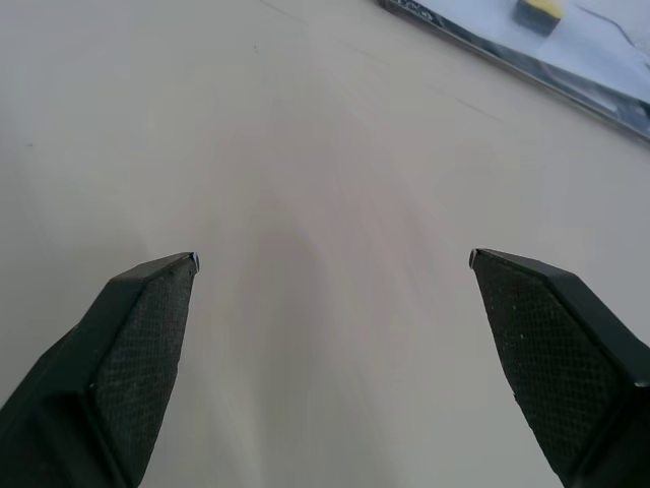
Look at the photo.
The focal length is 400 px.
(1) Less than 0.19 m from the camera: is that where pixel (514, 302) is? Reply YES or NO.
Solution: YES
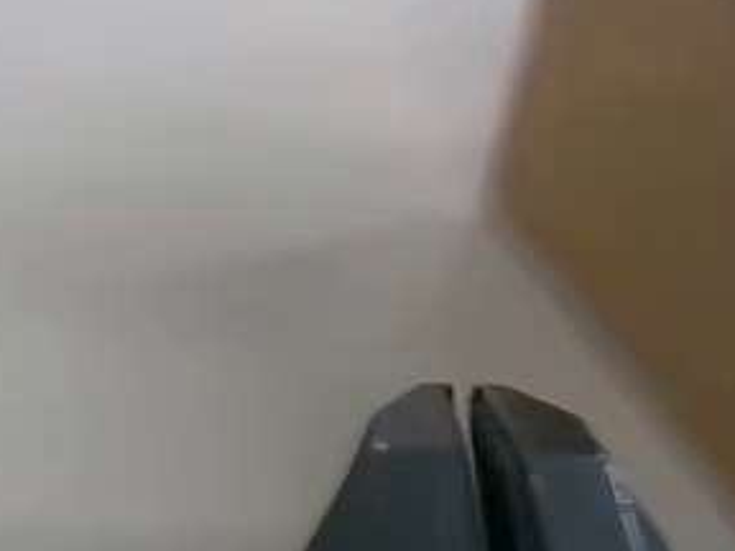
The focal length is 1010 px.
(2) Less than 0.05 m from the camera: is that where pixel (715, 440) is? Reply YES or NO.
Solution: NO
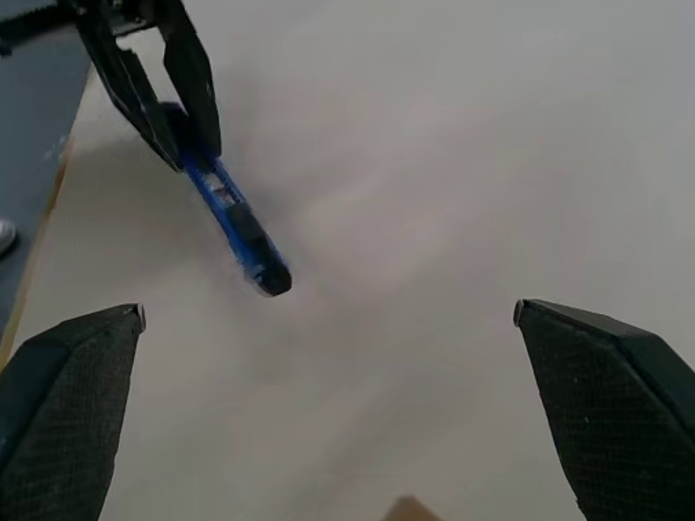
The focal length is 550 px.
(3) Less than 0.3 m from the camera: is that where pixel (122, 6) is? Reply YES or NO.
Solution: YES
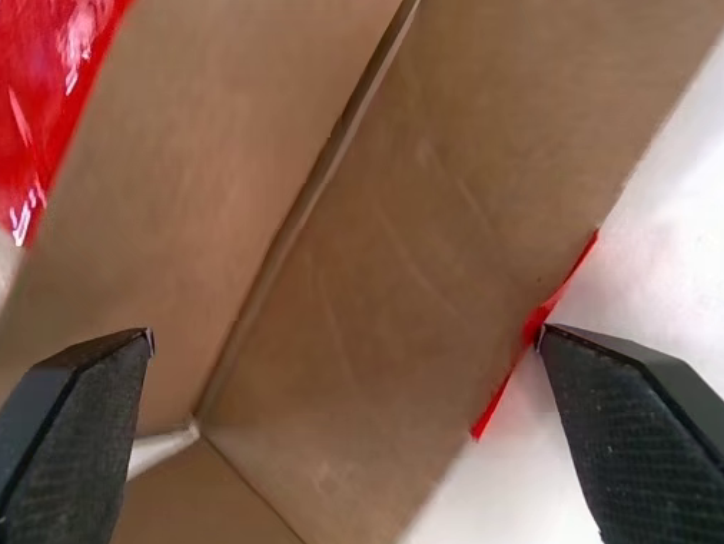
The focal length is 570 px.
(4) Less than 0.04 m from the camera: is that where pixel (553, 7) is? Reply YES or NO.
Solution: NO
